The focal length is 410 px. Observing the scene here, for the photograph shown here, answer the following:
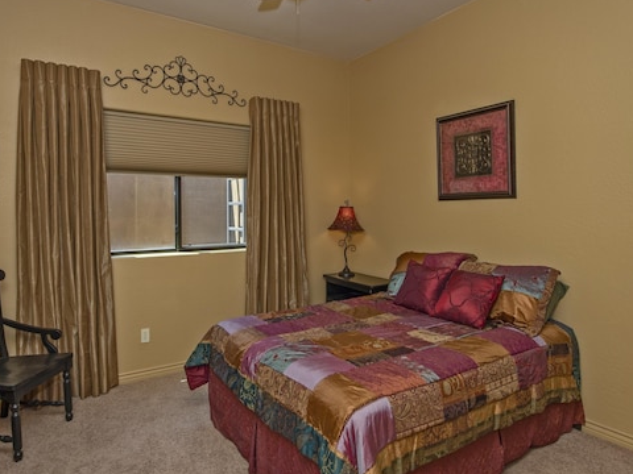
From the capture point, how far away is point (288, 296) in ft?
13.4

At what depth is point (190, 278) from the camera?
3.69 m

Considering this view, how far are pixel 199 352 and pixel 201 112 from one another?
213 centimetres

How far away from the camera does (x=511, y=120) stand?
311cm

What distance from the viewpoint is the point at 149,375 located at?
3.46 metres

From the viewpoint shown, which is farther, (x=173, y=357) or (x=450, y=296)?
(x=173, y=357)

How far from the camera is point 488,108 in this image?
128 inches

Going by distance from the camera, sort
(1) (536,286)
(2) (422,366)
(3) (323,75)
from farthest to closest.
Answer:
1. (3) (323,75)
2. (1) (536,286)
3. (2) (422,366)

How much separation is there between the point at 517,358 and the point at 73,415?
9.35 ft

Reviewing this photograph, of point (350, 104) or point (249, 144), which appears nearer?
point (249, 144)

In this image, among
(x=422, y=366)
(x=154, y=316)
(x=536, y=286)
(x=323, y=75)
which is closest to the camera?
(x=422, y=366)

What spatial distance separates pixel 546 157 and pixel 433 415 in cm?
202

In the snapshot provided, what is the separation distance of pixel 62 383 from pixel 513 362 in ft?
9.92

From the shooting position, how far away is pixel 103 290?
3146mm

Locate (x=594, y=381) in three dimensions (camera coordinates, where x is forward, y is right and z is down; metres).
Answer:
(2.69, 1.73, 0.91)

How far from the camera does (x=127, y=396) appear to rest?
10.1 ft

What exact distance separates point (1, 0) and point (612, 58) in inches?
158

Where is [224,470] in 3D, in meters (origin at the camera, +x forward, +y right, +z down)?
(2.20, -0.50, 1.27)

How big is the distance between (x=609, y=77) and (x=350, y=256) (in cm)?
272

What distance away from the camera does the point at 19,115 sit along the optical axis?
2.85 meters

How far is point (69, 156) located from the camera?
2992 millimetres

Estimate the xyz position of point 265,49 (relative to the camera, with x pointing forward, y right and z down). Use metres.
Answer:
(4.03, -0.50, -1.82)

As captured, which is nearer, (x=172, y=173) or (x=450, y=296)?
(x=450, y=296)
